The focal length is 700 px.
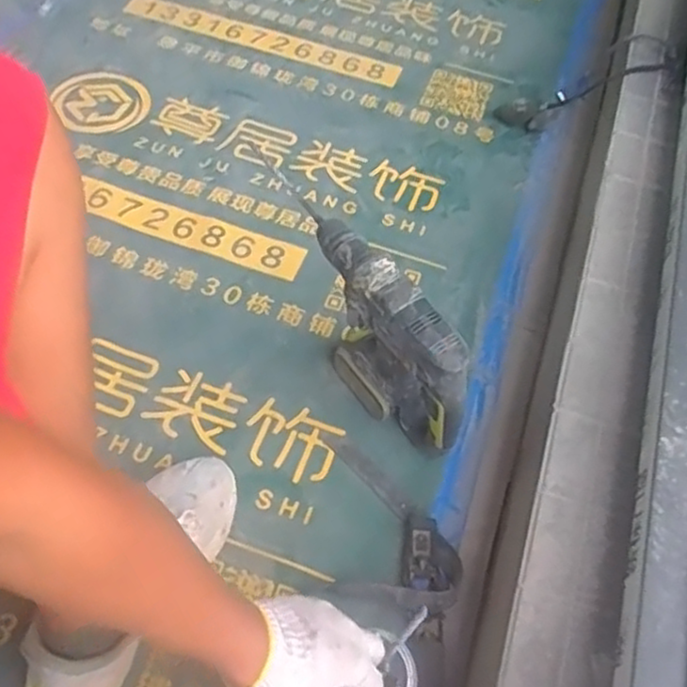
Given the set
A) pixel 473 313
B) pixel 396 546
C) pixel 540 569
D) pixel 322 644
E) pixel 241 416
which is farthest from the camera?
pixel 473 313

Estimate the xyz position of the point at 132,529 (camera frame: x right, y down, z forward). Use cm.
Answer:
(-10.9, 9.6, 36.2)

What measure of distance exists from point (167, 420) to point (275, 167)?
461 mm

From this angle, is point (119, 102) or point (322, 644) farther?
point (119, 102)

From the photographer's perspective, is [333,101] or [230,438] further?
[333,101]

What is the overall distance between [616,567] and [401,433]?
0.987 ft

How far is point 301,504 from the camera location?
82.8 cm

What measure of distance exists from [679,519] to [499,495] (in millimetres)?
261

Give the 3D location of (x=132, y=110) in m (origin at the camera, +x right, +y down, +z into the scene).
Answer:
(-0.353, -0.389, 1.167)

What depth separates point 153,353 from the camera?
933 millimetres

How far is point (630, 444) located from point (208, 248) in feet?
2.06

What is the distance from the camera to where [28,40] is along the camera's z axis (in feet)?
4.12

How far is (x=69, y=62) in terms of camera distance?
122.4 cm

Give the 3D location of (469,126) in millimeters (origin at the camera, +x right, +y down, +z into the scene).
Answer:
(214, -369, 1189)

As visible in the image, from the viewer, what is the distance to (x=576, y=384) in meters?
0.78

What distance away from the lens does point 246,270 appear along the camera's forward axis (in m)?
1.01

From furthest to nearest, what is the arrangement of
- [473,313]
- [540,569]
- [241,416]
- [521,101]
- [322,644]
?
[521,101] > [473,313] > [241,416] > [540,569] > [322,644]

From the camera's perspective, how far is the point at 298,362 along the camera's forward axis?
36.29 inches

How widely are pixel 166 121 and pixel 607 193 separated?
70.5 cm

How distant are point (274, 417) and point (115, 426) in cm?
19.6

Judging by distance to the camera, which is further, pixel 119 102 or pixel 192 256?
pixel 119 102

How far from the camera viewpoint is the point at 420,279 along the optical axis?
1.01 meters

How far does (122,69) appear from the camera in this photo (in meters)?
1.21
